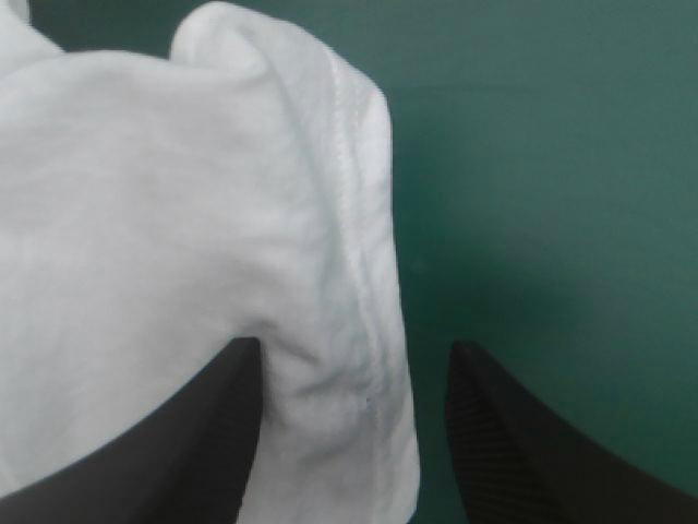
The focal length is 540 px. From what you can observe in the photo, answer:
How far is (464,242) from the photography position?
14.6 centimetres

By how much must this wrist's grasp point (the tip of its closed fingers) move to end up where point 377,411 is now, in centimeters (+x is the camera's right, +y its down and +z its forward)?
(0.6, 1.1, 1.2)

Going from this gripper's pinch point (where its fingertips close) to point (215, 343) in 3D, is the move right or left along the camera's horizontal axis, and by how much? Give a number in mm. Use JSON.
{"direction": "left", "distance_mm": 33}

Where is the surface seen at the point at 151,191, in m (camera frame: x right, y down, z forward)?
(-0.046, -0.011, 0.126)

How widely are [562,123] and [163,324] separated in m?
0.113

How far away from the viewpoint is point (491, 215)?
0.473 feet

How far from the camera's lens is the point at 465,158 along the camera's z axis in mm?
143

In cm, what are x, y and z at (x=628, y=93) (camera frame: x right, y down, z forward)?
(7.1, -3.6, 13.8)

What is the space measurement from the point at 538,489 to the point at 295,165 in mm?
78

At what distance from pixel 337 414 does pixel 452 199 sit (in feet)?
0.206

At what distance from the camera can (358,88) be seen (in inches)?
5.14

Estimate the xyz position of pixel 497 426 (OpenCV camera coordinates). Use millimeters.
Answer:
(24, 31, 87)

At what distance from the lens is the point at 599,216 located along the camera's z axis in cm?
14.1

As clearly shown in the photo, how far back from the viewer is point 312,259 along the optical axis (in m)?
0.120

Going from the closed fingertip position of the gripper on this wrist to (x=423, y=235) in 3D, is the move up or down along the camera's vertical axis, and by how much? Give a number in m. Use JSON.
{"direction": "up", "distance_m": 0.033}

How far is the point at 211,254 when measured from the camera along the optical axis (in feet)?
0.410

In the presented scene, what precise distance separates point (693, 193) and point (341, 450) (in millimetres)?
110

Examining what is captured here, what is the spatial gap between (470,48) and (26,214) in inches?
4.56

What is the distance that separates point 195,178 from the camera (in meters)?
0.122

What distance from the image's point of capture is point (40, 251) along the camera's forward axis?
0.128 metres

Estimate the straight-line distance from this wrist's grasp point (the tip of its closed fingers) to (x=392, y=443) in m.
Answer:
0.028

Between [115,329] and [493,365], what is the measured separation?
0.296 ft
